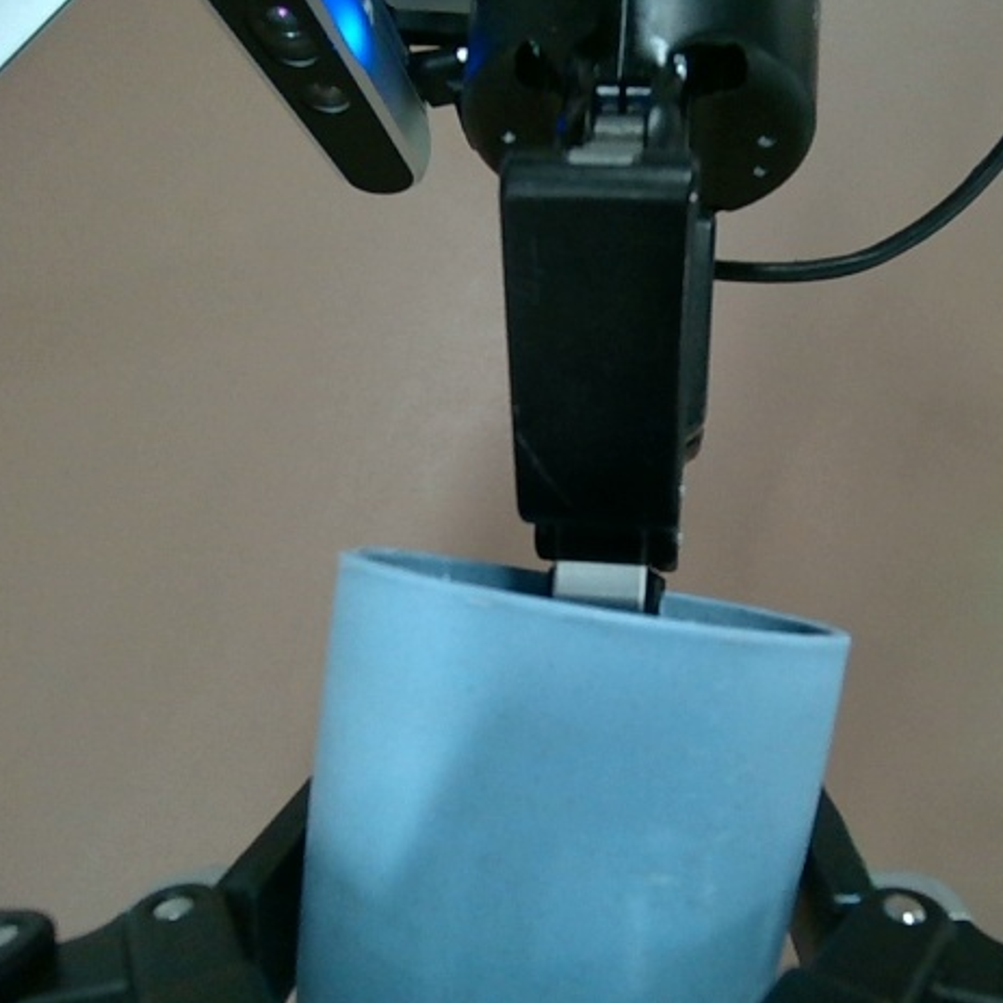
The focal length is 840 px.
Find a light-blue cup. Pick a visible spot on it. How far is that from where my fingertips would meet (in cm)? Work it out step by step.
Where the fingertips would meet: pixel (562, 835), depth ≈ 16.4 cm
Light-blue cup: pixel (562, 791), depth ≈ 9.5 cm
Forward = object depth - fingertip depth = 9.5 - 16.4 = -6.9 cm
Right of the fingertips ≈ 0.4 cm
Down from the fingertips ≈ -3.1 cm
Straight-line distance = √(forward² + right² + down²) = √((-6.9)² + 0.4² + (-3.1)²) = 7.6 cm
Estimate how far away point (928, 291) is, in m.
0.751
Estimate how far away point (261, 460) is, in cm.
60.7
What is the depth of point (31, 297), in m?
0.599
